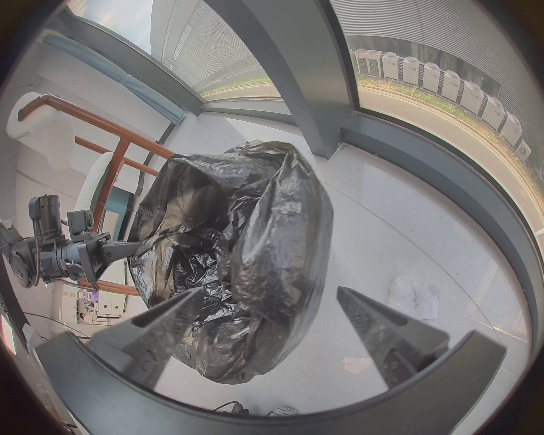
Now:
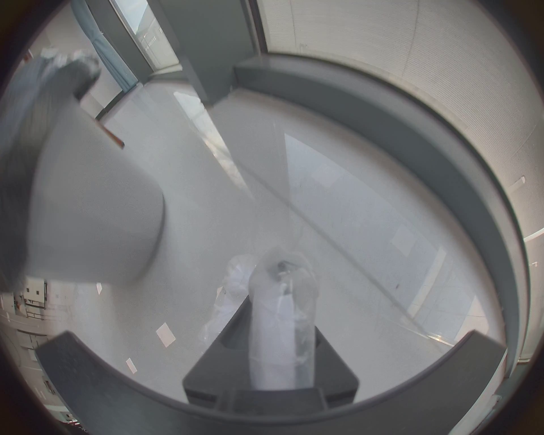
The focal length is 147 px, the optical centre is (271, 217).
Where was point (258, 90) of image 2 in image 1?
[361, 146]
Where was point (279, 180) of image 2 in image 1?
[397, 223]
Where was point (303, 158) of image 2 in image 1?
[407, 208]
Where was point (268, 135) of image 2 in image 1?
[384, 191]
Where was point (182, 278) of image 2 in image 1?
[350, 282]
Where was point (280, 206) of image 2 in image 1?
[400, 238]
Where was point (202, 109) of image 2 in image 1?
[316, 159]
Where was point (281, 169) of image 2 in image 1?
[397, 216]
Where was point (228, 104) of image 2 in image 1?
[340, 157]
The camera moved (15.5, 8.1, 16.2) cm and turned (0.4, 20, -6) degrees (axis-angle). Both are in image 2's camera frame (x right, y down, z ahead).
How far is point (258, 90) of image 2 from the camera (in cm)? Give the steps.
In image 1: (361, 146)
Lens distortion: too large to triangulate
Depth ≈ 23.1 cm
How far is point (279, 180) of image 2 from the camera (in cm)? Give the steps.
In image 1: (397, 223)
Lens distortion: too large to triangulate
Depth ≈ 16.7 cm
